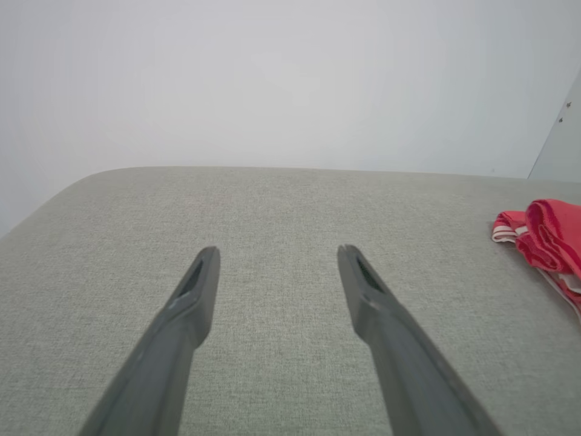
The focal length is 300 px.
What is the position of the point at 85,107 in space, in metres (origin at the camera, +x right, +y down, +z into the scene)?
(-0.464, -0.250, 0.636)

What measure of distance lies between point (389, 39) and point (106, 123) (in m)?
0.65

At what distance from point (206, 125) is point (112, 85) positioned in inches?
8.44

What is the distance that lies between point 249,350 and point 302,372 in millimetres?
42

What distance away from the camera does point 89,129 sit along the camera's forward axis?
0.66 meters

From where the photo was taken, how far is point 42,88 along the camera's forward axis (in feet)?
1.98

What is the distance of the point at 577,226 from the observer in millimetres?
286

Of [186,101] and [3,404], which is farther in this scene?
[186,101]

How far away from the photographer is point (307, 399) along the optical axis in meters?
0.20

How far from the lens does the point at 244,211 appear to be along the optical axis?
1.236 feet

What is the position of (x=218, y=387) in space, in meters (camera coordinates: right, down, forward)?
(-0.048, 0.114, 0.199)

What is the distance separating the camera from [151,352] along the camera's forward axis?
62mm

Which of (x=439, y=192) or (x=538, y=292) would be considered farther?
(x=439, y=192)

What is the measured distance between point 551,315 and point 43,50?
911mm

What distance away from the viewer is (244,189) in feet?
1.44

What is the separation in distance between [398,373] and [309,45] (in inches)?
26.30

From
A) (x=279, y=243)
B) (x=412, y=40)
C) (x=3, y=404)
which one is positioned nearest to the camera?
(x=3, y=404)

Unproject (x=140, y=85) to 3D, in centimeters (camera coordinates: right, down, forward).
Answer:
(-32.9, -29.0, 62.3)

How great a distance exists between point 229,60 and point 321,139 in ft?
0.88

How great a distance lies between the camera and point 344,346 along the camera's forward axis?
0.23 meters

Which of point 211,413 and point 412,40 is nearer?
point 211,413

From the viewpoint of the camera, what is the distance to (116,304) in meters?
0.25

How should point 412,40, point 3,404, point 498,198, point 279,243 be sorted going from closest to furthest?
point 3,404 → point 279,243 → point 498,198 → point 412,40
